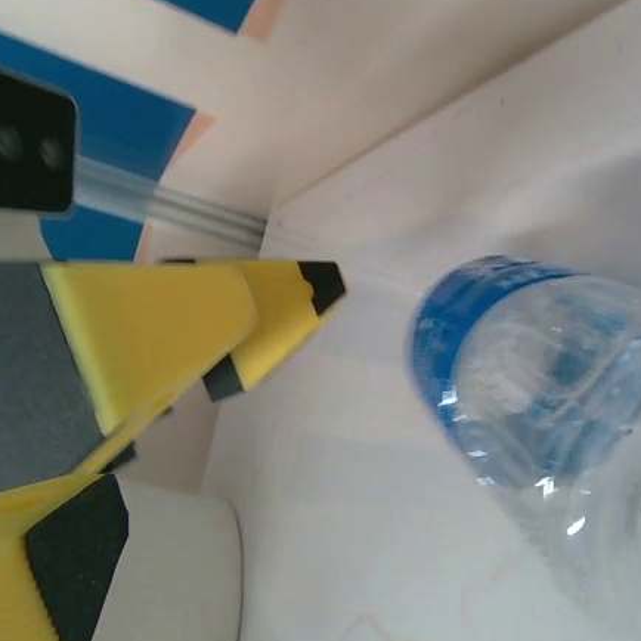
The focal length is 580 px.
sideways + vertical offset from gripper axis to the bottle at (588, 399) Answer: Right by 5.4 cm and down by 2.6 cm.
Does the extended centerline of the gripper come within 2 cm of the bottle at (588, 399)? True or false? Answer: False.
